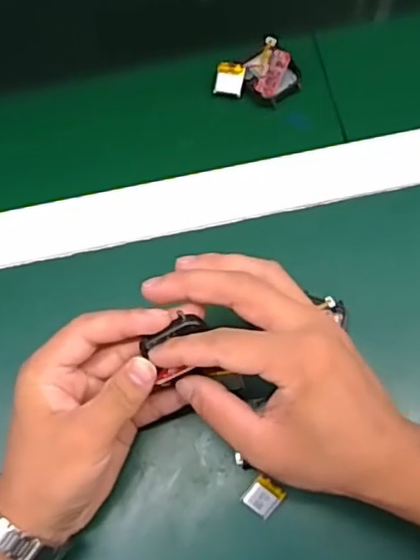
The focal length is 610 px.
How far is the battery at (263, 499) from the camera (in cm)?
36.3
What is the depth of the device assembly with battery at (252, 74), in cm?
43.8
